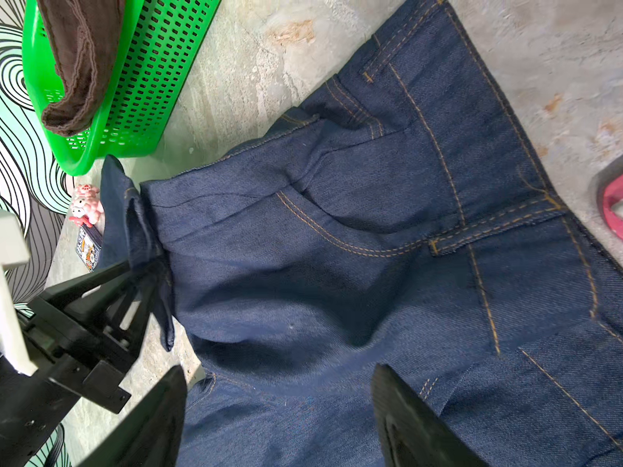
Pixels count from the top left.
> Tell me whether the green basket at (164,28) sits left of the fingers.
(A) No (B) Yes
(B) Yes
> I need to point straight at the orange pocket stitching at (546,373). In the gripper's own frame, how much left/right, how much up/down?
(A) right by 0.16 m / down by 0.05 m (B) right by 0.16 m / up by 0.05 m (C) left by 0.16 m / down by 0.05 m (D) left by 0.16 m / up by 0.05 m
(A) right by 0.16 m / down by 0.05 m
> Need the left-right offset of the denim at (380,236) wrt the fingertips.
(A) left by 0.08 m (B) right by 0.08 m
(B) right by 0.08 m
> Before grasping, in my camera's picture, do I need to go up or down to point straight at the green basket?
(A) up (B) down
(A) up
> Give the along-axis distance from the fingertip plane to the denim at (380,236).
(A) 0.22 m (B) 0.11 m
(B) 0.11 m
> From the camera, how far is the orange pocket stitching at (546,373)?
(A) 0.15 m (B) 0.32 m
(A) 0.15 m
